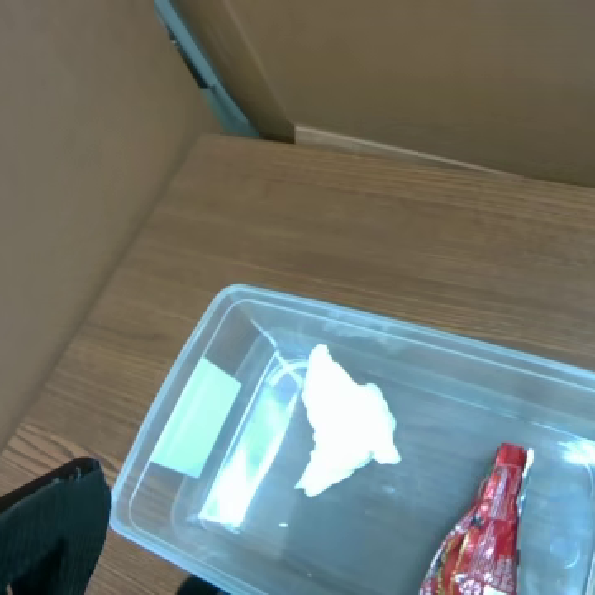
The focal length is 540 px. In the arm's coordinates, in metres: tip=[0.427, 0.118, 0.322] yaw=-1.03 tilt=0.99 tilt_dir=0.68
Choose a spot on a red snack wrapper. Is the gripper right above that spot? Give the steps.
Red snack wrapper: at (473, 569)
Where the gripper would land: (458, 572)
Gap right in the image ≈ 0.009 m
Gap up in the image ≈ 0.002 m
Image right, in the arm's axes = (cos(yaw), sin(yaw)) = (cos(-1.03), sin(-1.03)) = (0.515, -0.857)
Image up, in the arm's axes = (-sin(yaw), cos(yaw)) = (0.857, 0.515)
Move = gap right × image right + gap up × image up = 0.009 × (0.515, -0.857) + 0.002 × (0.857, 0.515) = (0.006, -0.007) m
New position = tip + move = (0.427, 0.118) + (0.006, -0.007) = (0.433, 0.111) m
Length of the move = √(0.006² + (-0.007)²) = 0.009 m
Lined up (within 0.02 m)? 0.009 < 0.02, so yes
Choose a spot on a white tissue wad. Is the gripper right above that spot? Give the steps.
White tissue wad: at (349, 414)
Where the gripper would land: (458, 572)
Gap right in the image ≈ -0.070 m
Gap up in the image ≈ 0.104 m
Image right, in the arm's axes = (cos(yaw), sin(yaw)) = (cos(-1.03), sin(-1.03)) = (0.515, -0.857)
Image up, in the arm's axes = (-sin(yaw), cos(yaw)) = (0.857, 0.515)
Move = gap right × image right + gap up × image up = -0.070 × (0.515, -0.857) + 0.104 × (0.857, 0.515) = (0.053, 0.114) m
New position = tip + move = (0.427, 0.118) + (0.053, 0.114) = (0.480, 0.232) m
Length of the move = √(0.053² + 0.114²) = 0.126 m
Lined up (within 0.02 m)? 0.126 ≥ 0.02, so no
